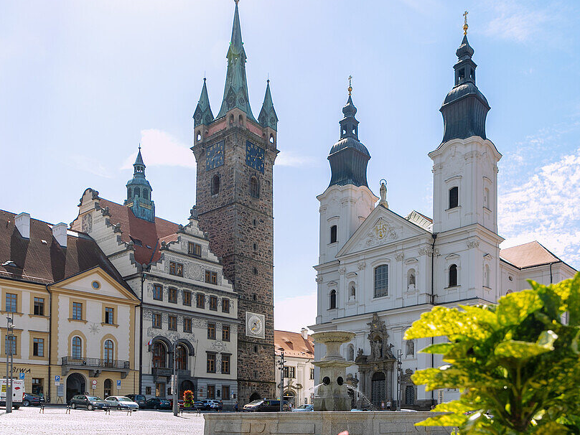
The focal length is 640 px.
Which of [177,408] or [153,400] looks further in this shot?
[153,400]

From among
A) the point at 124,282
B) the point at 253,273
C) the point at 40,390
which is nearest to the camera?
the point at 40,390

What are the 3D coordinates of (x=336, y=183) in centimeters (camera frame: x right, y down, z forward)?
(361, -265, 4989)

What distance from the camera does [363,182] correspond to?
1981 inches

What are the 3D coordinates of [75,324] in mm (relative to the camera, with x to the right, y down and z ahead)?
(-13830, 6940, 41986)

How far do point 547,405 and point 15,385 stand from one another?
115ft

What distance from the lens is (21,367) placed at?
3862 centimetres

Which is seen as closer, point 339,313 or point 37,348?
point 37,348

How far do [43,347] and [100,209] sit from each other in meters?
13.5

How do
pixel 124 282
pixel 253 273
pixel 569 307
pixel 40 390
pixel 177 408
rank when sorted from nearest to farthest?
pixel 569 307 < pixel 177 408 < pixel 40 390 < pixel 124 282 < pixel 253 273

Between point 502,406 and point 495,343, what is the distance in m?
0.16

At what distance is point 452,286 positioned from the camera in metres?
40.8

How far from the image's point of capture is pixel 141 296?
150ft

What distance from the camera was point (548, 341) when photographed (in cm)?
107

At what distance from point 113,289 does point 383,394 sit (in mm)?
19567

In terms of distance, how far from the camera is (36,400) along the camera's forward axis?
35804 mm

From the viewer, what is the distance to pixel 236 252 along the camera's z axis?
5466cm

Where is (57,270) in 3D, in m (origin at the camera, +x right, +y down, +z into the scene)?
(-15.51, 3.58, 43.55)

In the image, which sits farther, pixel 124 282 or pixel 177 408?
pixel 124 282

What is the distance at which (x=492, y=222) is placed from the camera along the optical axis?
137ft

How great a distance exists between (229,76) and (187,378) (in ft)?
101

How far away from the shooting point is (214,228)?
5718cm

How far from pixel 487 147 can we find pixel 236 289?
23.8 m
